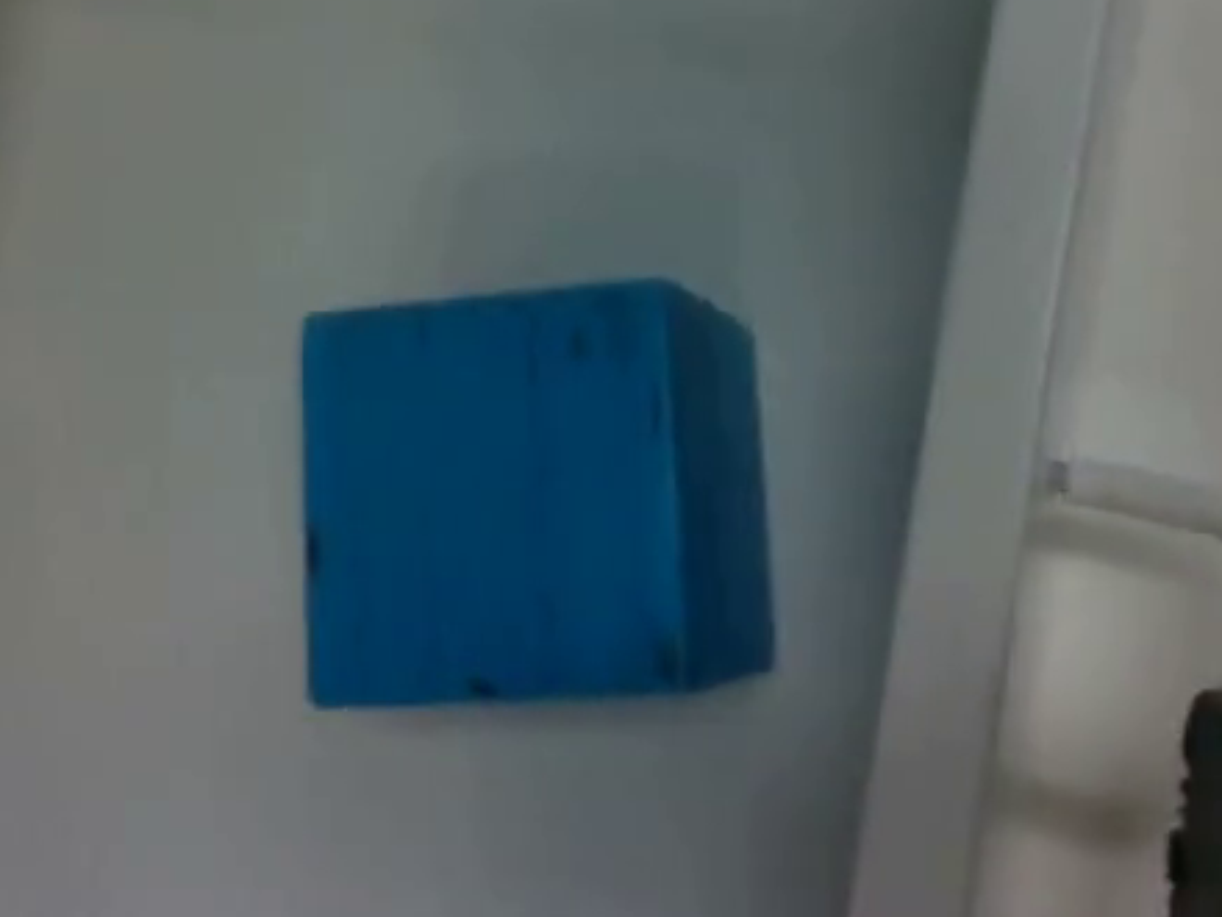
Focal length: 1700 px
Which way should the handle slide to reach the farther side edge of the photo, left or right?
left
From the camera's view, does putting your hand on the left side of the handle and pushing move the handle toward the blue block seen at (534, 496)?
no
